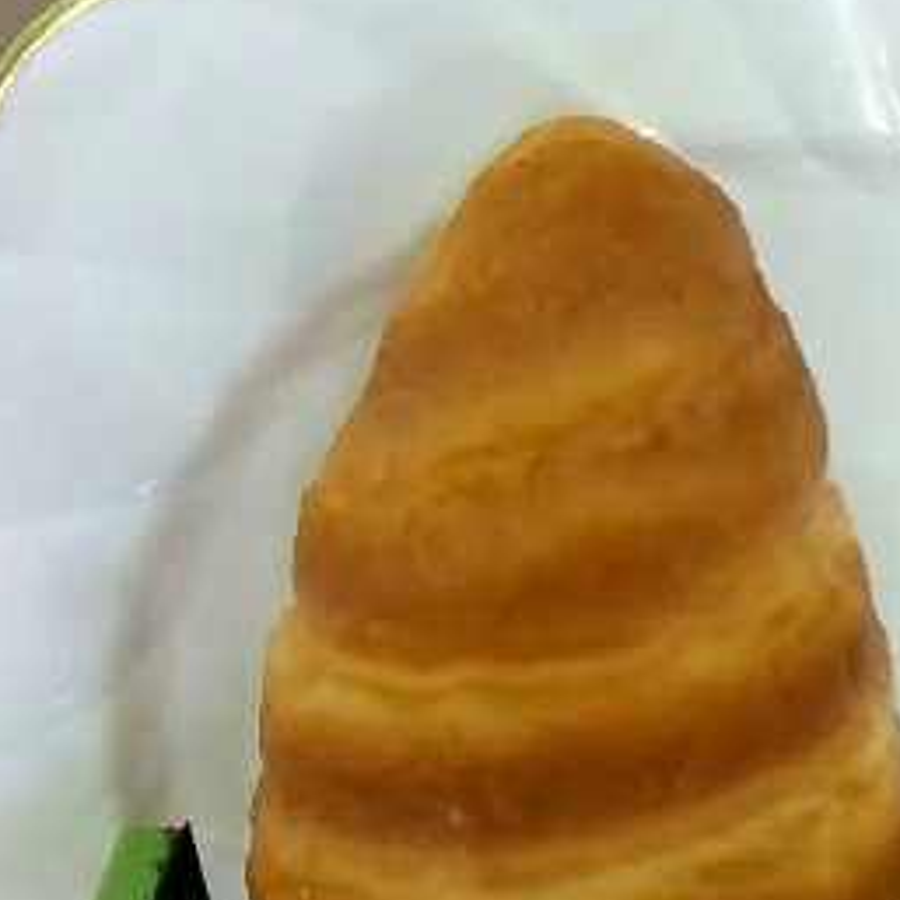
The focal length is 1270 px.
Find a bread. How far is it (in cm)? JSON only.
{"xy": [579, 863], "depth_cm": 10.5}
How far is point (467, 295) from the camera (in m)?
0.110
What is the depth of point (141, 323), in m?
0.121
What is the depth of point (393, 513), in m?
0.113
